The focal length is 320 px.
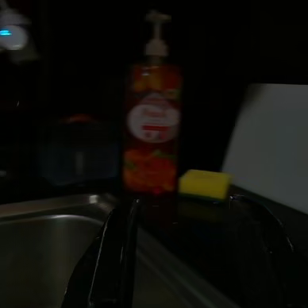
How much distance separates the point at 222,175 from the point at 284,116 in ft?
0.477

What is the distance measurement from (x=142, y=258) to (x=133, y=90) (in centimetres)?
24.2

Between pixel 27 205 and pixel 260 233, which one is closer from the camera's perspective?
pixel 260 233

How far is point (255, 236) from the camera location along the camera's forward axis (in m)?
0.082

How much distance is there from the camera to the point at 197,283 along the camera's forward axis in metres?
0.318

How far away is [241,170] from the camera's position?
0.583 metres

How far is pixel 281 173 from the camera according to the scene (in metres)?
0.525

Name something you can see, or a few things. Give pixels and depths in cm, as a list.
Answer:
- yellow sponge [203,184]: 49.9 cm
- red pump bottle [153,133]: 48.9 cm

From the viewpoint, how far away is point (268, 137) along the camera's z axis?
21.69 inches

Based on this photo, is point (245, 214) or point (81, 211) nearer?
point (245, 214)

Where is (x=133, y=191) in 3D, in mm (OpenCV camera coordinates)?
(-33, 61, 518)

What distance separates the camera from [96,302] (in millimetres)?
65

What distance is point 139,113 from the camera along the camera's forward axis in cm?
48.4

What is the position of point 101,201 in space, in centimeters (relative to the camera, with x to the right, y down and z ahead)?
(-8.4, 7.6, 51.5)

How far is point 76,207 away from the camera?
0.507 m

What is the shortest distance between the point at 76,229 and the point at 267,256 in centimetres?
44.4

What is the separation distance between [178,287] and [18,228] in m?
0.261

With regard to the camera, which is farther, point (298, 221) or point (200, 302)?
point (298, 221)
